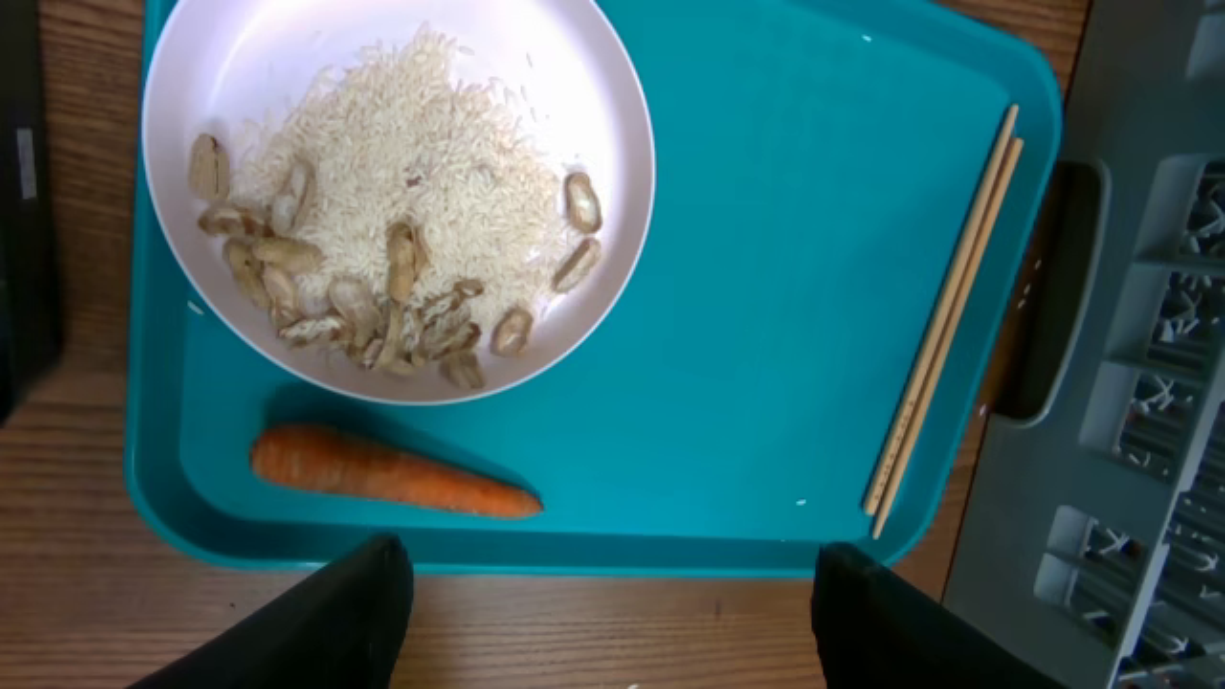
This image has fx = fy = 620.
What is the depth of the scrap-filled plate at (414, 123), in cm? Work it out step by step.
True size ~ 18.4 cm
Edges: (154, 201), (651, 201)
Apparent size = 651 - 154 = 497 px
Depth = focal length * true size / apparent size = 620 * 18.4 / 497 = 23.0 cm
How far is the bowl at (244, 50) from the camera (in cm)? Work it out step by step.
True size ~ 18.4 cm
Edges: (154, 202), (651, 202)
Apparent size = 651 - 154 = 497 px
Depth = focal length * true size / apparent size = 620 * 18.4 / 497 = 23.0 cm
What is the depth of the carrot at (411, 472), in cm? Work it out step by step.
True size ~ 11.4 cm
Edges: (251, 449), (518, 488)
Apparent size = sqrt((518 - 251)**2 + (488 - 449)**2) = 270 px
Depth = focal length * true size / apparent size = 620 * 11.4 / 270 = 26.2 cm
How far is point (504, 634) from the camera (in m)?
0.329
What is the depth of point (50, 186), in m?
0.224
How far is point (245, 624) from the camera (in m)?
0.065
